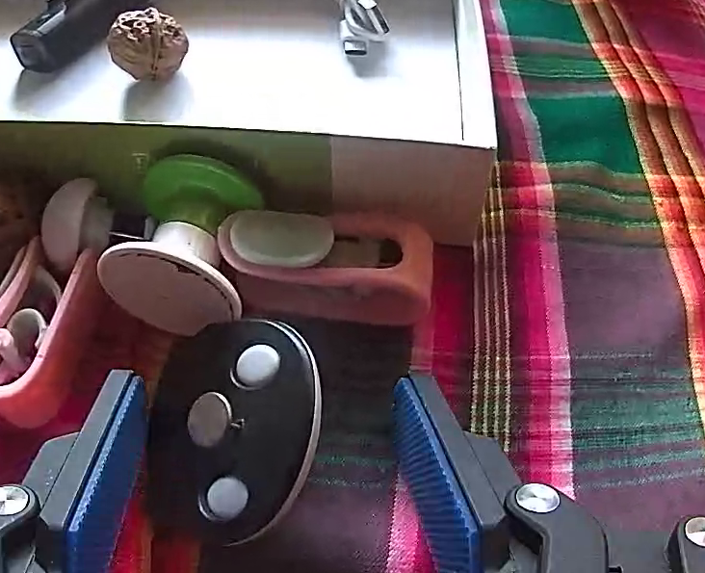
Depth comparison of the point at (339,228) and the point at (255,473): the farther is the point at (339,228).
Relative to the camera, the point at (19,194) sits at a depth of 13 cm.
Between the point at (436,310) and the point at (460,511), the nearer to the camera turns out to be the point at (460,511).
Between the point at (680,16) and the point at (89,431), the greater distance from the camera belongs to the point at (680,16).
